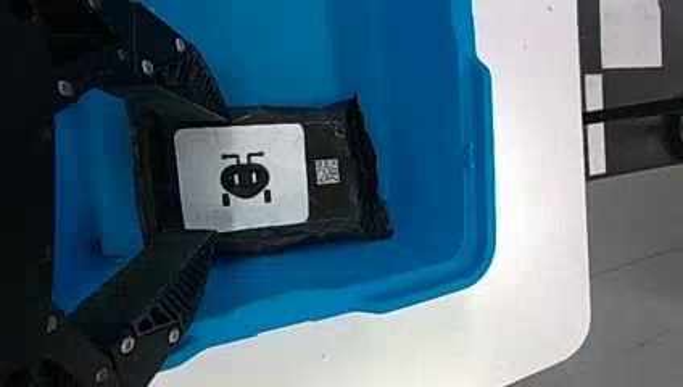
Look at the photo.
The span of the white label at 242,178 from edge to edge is 7 centimetres.
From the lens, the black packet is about 22 centimetres away.
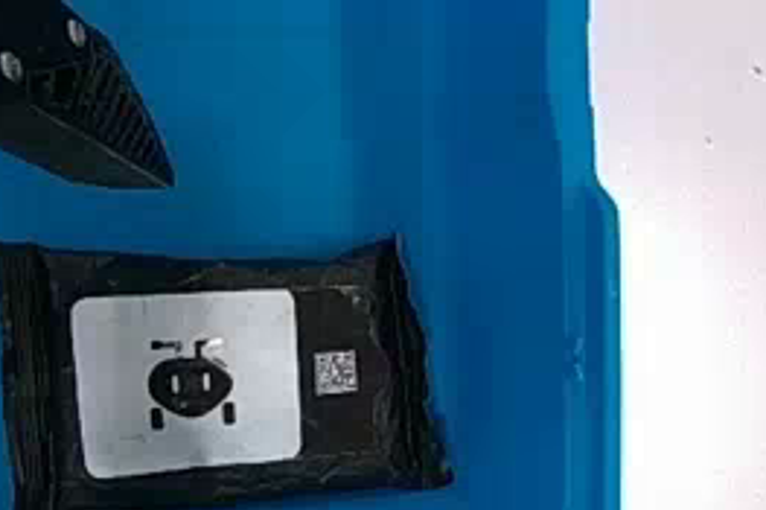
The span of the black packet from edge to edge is 8 centimetres.
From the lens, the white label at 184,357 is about 20 centimetres away.
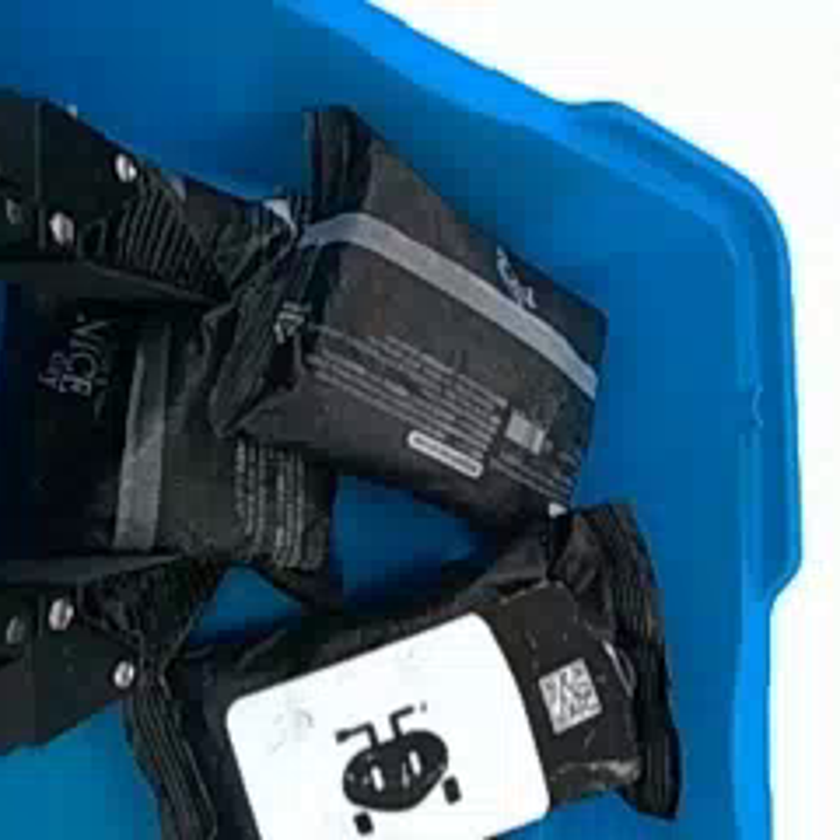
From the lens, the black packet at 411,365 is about 17 centimetres away.
